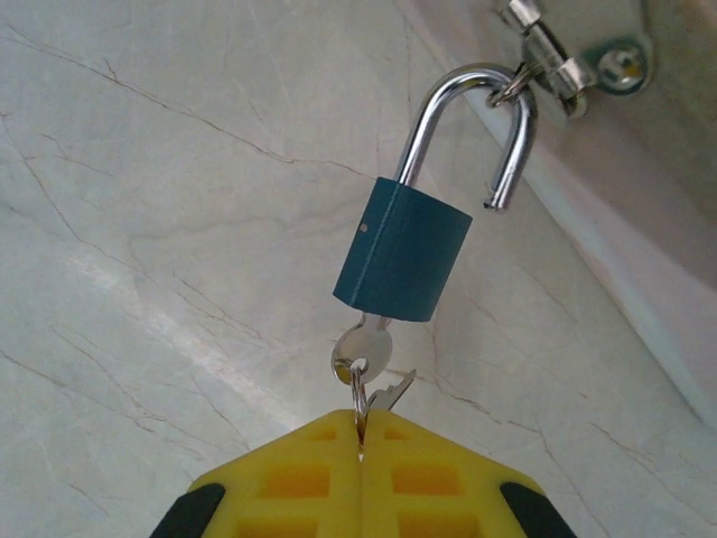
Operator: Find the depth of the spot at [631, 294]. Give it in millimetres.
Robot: 128 mm
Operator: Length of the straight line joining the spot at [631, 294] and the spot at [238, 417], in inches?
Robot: 5.0 in
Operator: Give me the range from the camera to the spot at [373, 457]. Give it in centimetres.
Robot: 7.1 cm
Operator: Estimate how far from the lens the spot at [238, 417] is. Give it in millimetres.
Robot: 144 mm
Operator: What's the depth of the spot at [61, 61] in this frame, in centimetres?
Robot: 13.5 cm
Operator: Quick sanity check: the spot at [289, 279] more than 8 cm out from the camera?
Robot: Yes
